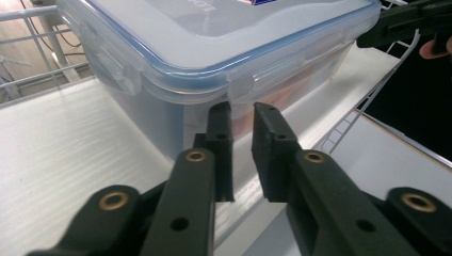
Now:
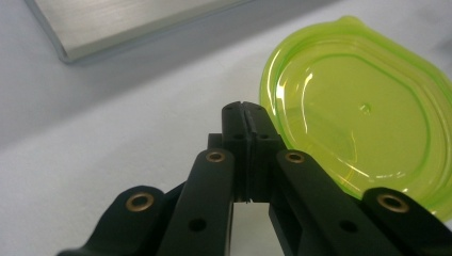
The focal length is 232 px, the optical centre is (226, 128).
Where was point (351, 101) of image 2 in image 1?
out of view
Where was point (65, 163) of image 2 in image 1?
out of view
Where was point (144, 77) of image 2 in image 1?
out of view
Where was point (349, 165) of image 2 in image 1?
out of view
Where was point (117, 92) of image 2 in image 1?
out of view
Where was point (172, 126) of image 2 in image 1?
out of view
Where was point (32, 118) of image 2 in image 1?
out of view
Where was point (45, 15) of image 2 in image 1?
out of view
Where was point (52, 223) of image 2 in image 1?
out of view
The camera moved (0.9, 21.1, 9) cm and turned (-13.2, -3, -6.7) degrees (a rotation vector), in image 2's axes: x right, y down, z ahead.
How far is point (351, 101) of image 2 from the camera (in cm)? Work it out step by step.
In image 1: out of view, so can't triangulate
Depth by eye ≈ 18.5 cm
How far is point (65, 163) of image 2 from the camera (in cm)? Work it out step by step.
In image 1: out of view, so can't triangulate
Depth by eye ≈ 13.3 cm
